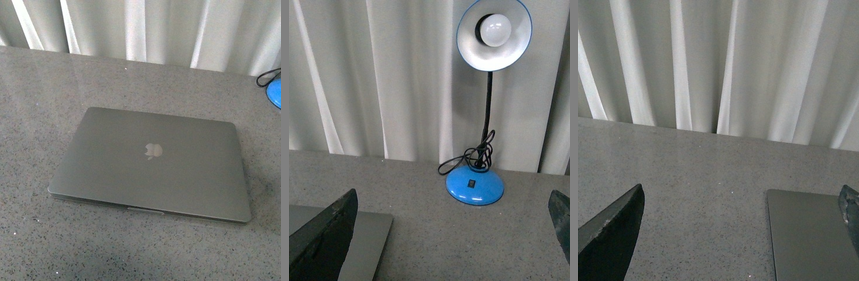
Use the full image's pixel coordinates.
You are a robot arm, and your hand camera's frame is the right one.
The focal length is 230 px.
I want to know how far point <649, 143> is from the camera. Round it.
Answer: 26 inches
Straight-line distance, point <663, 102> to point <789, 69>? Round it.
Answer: 15 inches
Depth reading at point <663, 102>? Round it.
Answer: 28 inches
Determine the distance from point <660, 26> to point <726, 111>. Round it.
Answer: 11 inches
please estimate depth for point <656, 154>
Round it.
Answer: 24 inches
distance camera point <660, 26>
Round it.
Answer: 23 inches
